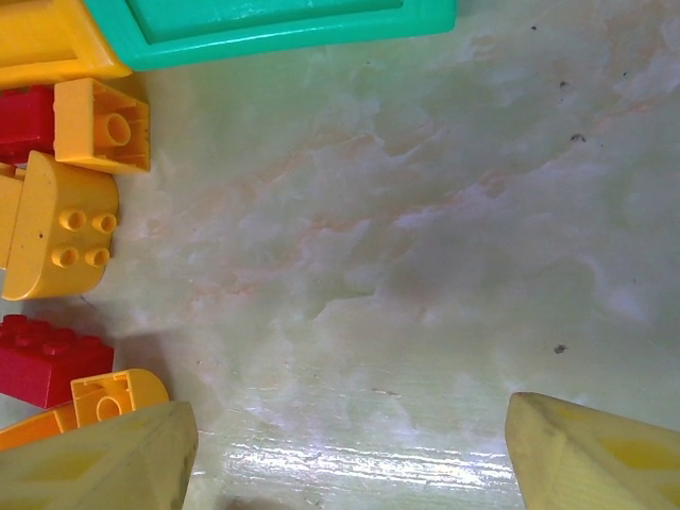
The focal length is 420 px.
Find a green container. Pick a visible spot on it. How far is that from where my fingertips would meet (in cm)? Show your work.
Where the fingertips would meet: pixel (350, 417), depth ≈ 9.3 cm
Green container: pixel (154, 34), depth ≈ 14.2 cm
Ahead = object depth − fingertip depth = 14.2 − 9.3 = 4.9 cm
Right of the fingertips ≈ -6.7 cm
Down from the fingertips ≈ -11.3 cm
Total distance = √(ahead² + right² + down²) = √(4.9² + (-6.7)² + (-11.3)²) = 14.0 cm
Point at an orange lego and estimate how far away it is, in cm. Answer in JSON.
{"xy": [100, 122], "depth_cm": 16.6}
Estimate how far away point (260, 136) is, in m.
0.173
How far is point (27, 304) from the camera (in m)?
0.211
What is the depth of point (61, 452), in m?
0.071
